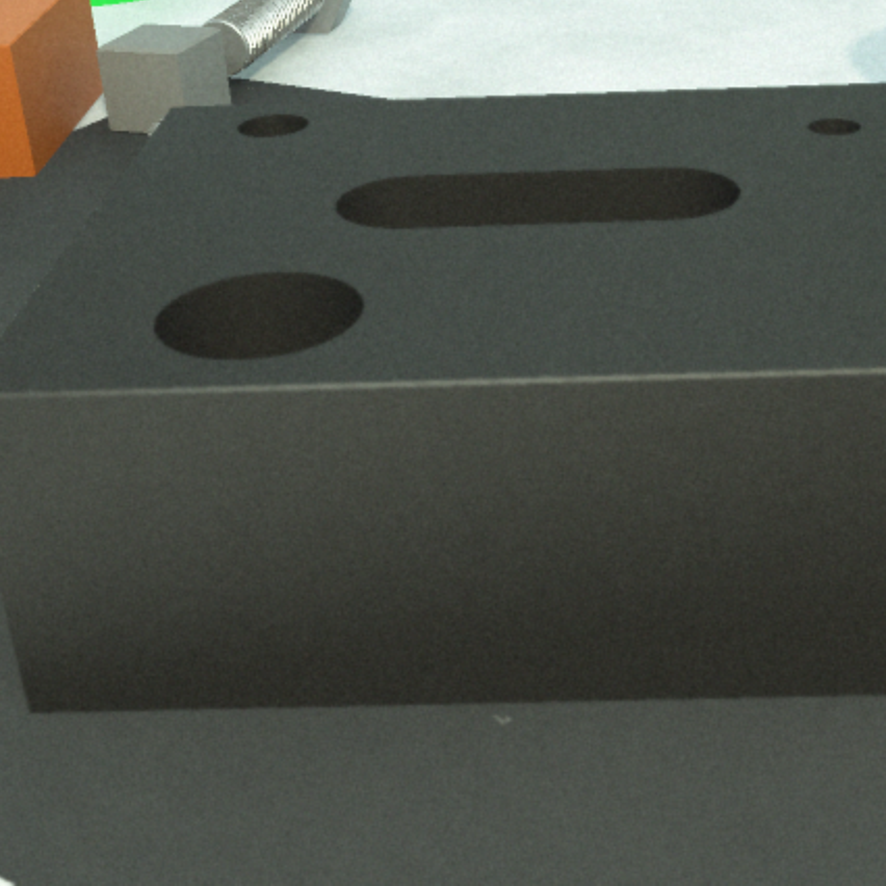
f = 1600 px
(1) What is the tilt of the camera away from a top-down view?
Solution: about 61°
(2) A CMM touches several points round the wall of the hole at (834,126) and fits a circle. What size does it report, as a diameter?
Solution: about 10 mm
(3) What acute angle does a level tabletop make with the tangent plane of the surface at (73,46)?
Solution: about 90°
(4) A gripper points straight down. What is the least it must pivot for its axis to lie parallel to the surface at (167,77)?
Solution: about 0°
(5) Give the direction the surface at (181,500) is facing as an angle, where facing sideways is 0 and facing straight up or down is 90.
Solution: about 0°
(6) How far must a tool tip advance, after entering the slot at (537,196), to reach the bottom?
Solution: about 10 mm
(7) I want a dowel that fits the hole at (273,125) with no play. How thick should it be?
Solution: about 15 mm
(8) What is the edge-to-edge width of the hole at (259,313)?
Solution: about 32 mm
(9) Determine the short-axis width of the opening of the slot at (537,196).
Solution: about 26 mm
